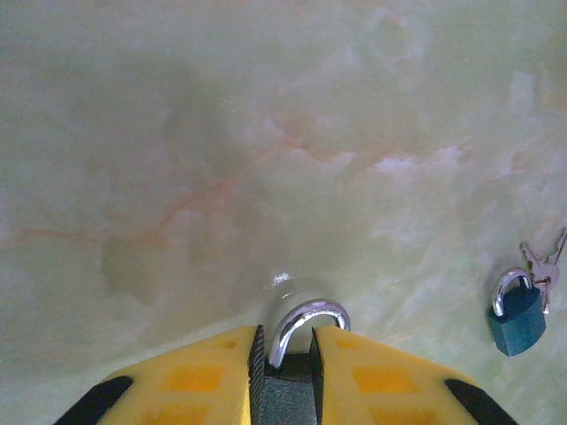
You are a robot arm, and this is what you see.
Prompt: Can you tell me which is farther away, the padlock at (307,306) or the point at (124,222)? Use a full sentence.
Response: Seen from the camera, of the padlock at (307,306) and the point at (124,222) the further one is the padlock at (307,306).

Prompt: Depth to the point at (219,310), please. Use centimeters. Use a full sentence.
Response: The point at (219,310) has a depth from the camera of 10.1 cm.

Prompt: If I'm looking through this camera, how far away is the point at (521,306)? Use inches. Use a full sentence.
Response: From the viewpoint of this photo, the point at (521,306) is 5.9 in away.

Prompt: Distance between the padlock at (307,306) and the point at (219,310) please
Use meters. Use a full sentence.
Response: Measured point to point, the padlock at (307,306) and the point at (219,310) are 0.027 m apart.

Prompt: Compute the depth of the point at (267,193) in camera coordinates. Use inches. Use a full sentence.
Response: The estimated depth of the point at (267,193) from the camera is 3.8 in.

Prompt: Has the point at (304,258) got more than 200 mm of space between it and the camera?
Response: No

